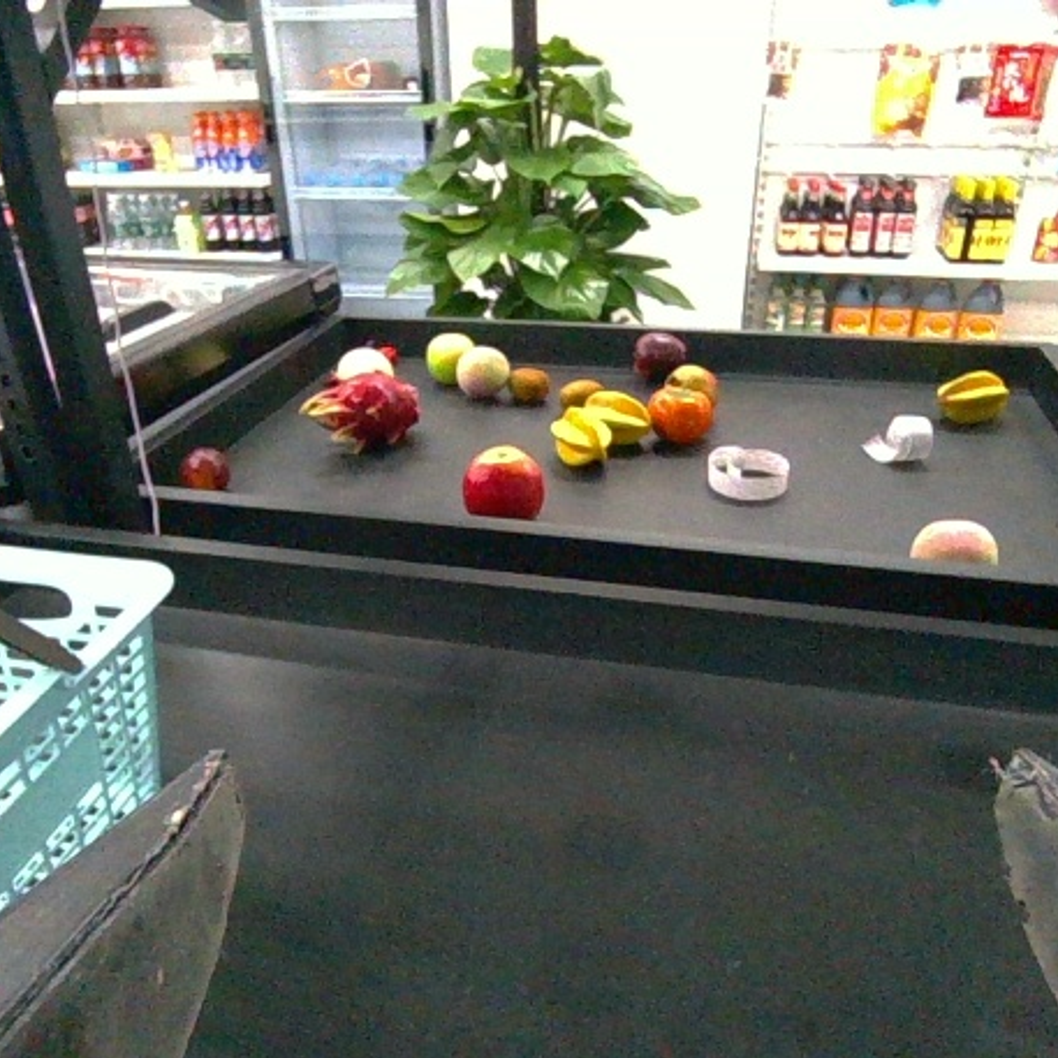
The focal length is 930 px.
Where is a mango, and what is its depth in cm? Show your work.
Location: (973, 399)
Edges: (936, 399), (1008, 399)
Size in the image = 1008 − 936 = 72 px
Actual size ≈ 9.7 cm
Distance from the camera = focal length × actual size / size in the image = 930 × 9.7 / 72 = 125.3 cm
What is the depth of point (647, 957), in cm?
57.7
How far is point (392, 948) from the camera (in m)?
0.587
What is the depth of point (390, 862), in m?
0.643
